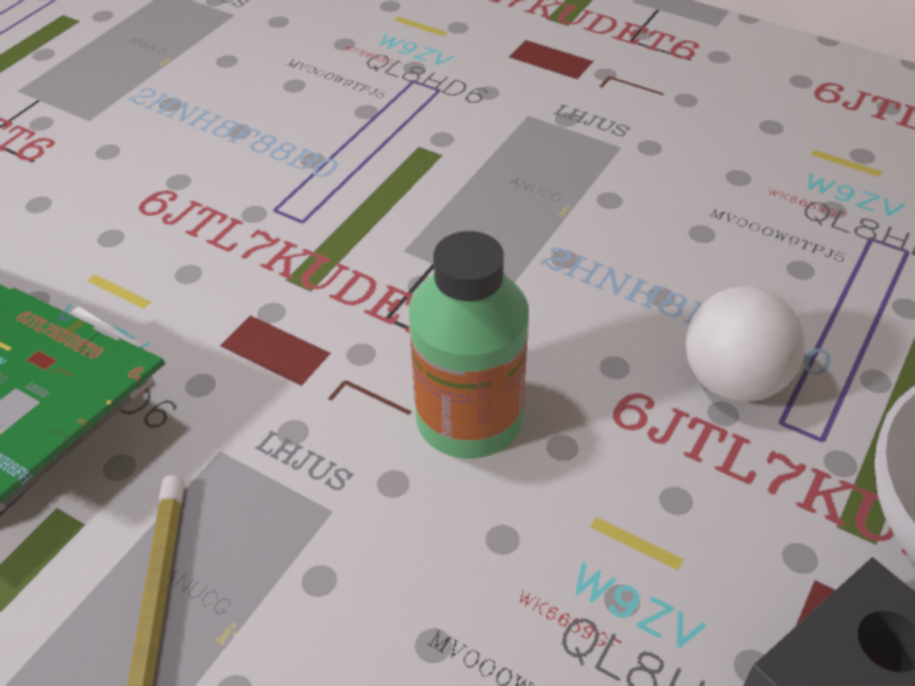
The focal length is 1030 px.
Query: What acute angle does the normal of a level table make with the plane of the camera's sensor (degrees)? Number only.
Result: 48
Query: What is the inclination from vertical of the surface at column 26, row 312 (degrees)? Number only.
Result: 80
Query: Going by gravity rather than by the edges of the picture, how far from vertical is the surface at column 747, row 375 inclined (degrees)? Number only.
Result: 16
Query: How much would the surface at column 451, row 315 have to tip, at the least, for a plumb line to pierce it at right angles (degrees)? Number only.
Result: 57
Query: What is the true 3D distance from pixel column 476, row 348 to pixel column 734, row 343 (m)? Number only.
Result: 0.129
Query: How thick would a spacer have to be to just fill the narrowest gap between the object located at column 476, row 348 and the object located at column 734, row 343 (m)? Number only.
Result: 0.083
